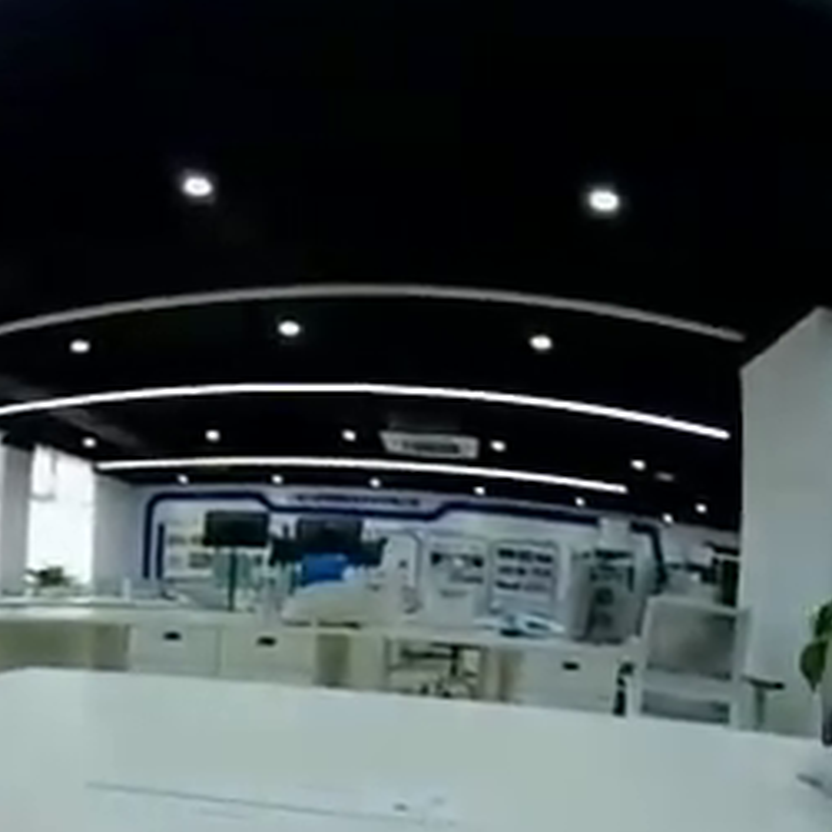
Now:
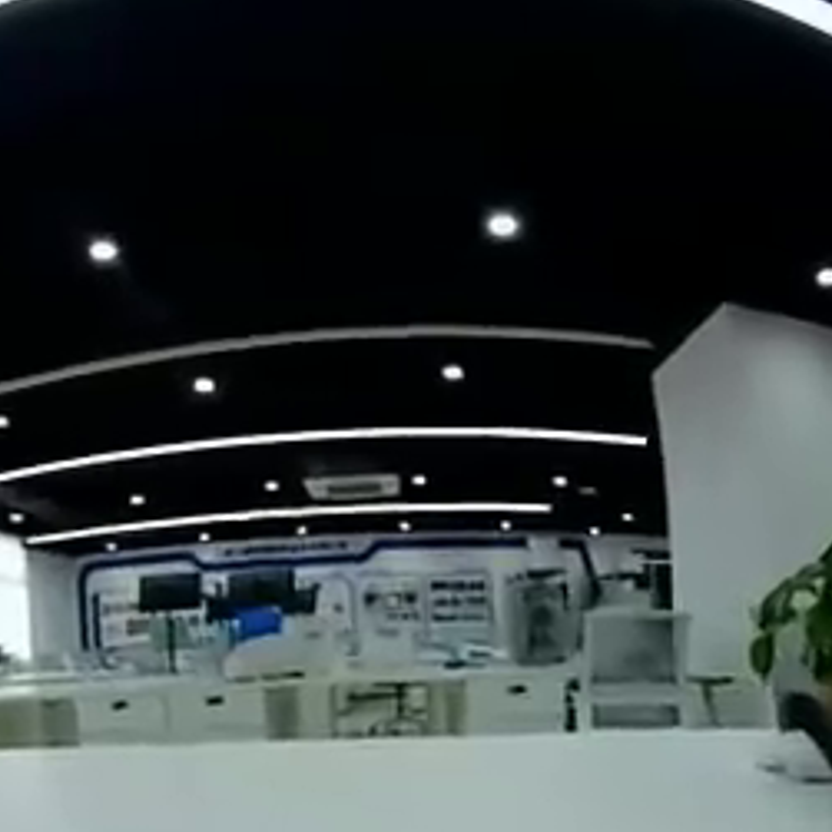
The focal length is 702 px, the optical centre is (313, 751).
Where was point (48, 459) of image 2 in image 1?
[125, 386]
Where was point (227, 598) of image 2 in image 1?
[293, 541]
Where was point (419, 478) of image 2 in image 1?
[497, 444]
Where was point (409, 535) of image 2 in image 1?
[482, 499]
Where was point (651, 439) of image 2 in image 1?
[733, 434]
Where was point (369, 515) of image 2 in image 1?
[444, 475]
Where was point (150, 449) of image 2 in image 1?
[229, 386]
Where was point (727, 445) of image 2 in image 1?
[808, 451]
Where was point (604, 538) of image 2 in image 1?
[676, 527]
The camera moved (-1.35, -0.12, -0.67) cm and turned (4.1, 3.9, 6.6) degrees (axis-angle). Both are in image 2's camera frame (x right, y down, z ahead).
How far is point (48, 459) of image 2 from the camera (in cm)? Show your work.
In image 1: (125, 386)
Lens distortion: too large to triangulate
Depth ~ 498.2 cm
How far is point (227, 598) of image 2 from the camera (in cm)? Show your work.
In image 1: (293, 541)
Lens distortion: small
Corrected for the turn = (293, 541) rotated by (-4.1, -3.9, -6.6) degrees = (225, 600)
Disparity in x = 225 - 227 = -2 px, too small to triangulate
Depth ~ 554.3 cm
